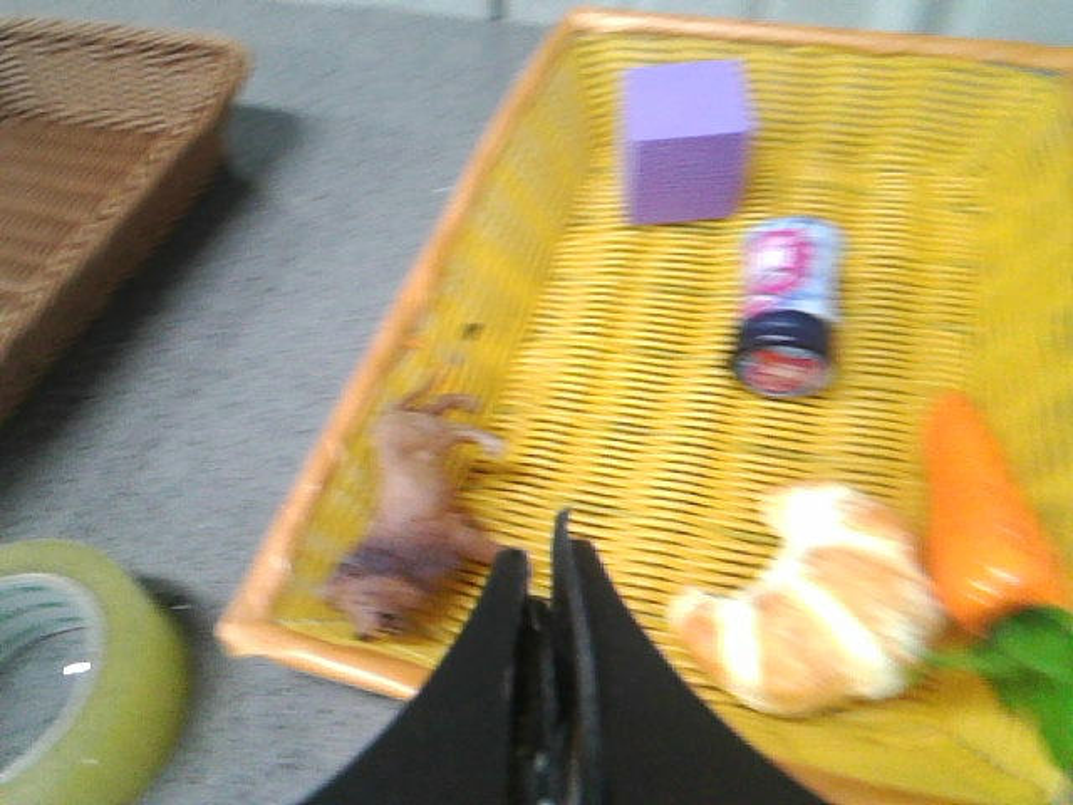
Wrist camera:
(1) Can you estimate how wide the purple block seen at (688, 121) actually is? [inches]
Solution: 2.5
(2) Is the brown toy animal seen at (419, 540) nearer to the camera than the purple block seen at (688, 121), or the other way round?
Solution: brown toy animal
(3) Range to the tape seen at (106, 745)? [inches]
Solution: 11.4
